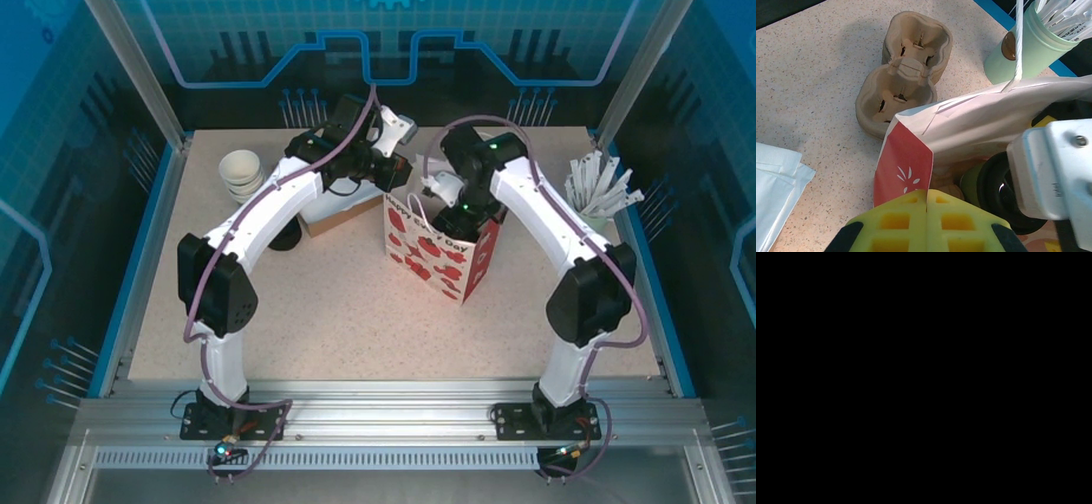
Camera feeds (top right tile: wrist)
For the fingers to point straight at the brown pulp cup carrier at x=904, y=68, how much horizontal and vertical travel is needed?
3.3 centimetres to the left, 1.2 centimetres up

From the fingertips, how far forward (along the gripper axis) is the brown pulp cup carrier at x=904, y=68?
23.2 centimetres

